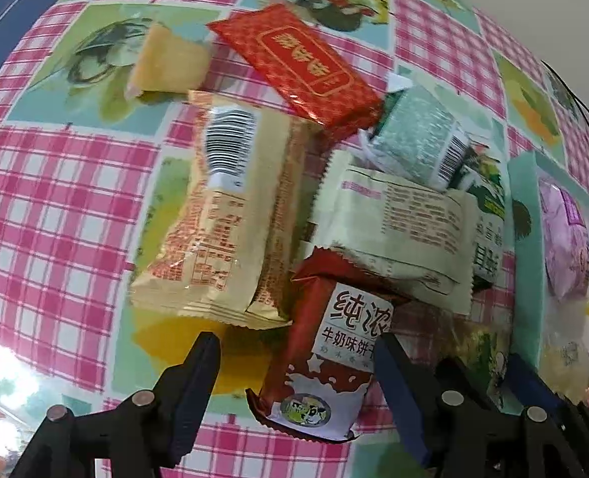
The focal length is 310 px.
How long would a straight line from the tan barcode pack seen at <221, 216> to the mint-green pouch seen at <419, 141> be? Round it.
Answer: 11 centimetres
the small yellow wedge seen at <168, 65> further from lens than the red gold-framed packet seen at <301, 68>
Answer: Nope
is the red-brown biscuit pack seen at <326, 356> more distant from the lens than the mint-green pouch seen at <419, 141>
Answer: Nope
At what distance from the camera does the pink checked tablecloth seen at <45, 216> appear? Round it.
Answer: 12 centimetres
